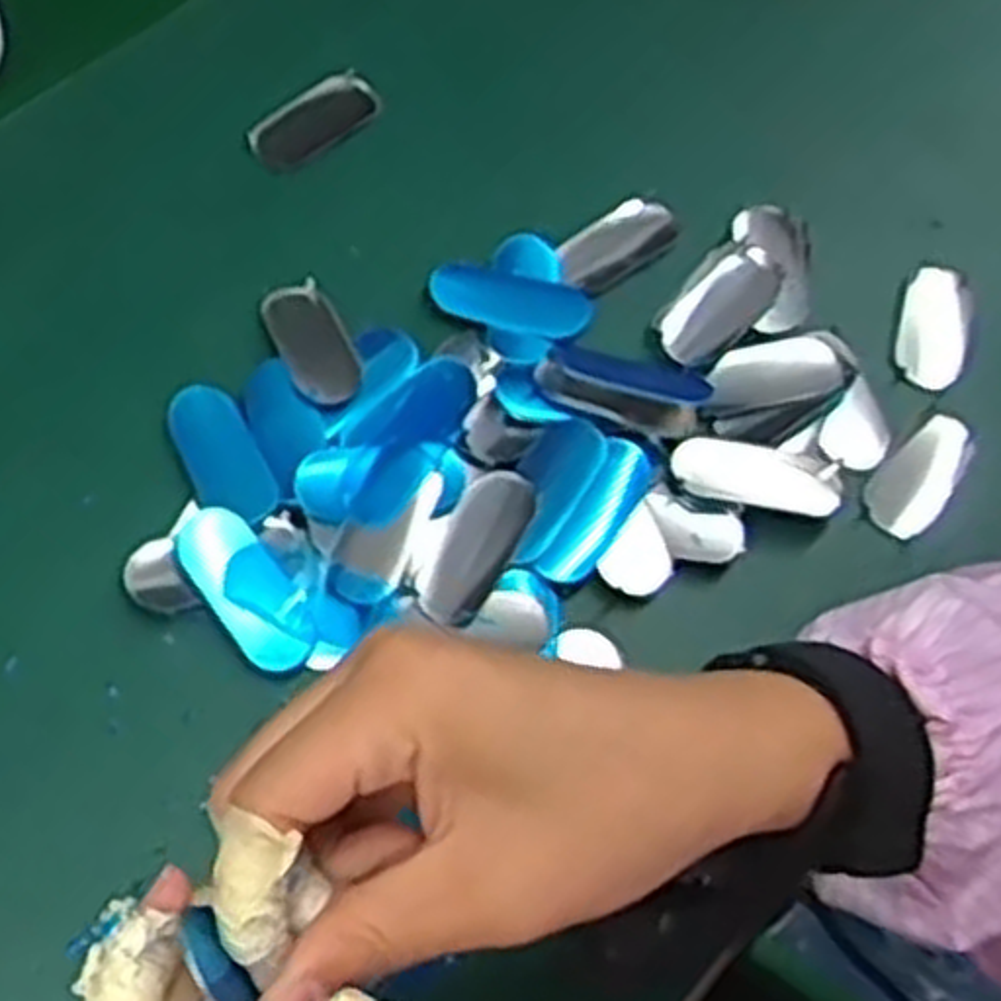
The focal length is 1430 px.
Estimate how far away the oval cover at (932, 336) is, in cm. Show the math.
Edges: (945, 267), (922, 390)
Real span ≈ 4.8 cm
Apparent span = sqrt((945 - 922)^2 + (390 - 267)^2) = 125 px
Depth = focal length * real span / apparent span = 1430 * 4.8 / 125 = 54.9 cm
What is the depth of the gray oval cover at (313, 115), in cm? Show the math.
Edges: (256, 159), (371, 84)
Real span ≈ 5.5 cm
Apparent span = sqrt((371 - 256)^2 + (159 - 84)^2) = 137 px
Depth = focal length * real span / apparent span = 1430 * 5.5 / 137 = 57.4 cm
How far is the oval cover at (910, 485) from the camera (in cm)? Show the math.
Edges: (873, 525), (969, 429)
Real span ≈ 4.9 cm
Apparent span = sqrt((969 - 873)^2 + (525 - 429)^2) = 136 px
Depth = focal length * real span / apparent span = 1430 * 4.9 / 136 = 51.5 cm
